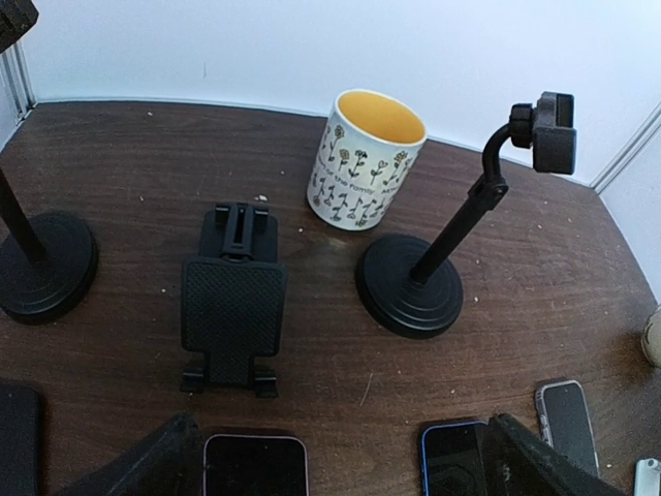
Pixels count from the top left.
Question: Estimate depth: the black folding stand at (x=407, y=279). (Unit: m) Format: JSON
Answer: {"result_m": 0.320}

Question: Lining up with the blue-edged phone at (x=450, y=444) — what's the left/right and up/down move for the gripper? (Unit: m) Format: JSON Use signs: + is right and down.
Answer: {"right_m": 0.089, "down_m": 0.155}

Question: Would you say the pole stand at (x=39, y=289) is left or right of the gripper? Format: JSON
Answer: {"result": "left"}

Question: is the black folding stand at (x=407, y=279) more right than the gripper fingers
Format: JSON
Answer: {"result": true}

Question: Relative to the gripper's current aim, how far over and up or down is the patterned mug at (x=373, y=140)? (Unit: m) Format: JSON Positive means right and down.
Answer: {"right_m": 0.023, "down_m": -0.063}

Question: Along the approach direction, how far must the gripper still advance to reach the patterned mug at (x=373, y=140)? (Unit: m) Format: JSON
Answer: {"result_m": 0.215}

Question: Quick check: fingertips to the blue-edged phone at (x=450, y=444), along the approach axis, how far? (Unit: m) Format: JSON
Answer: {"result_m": 0.101}

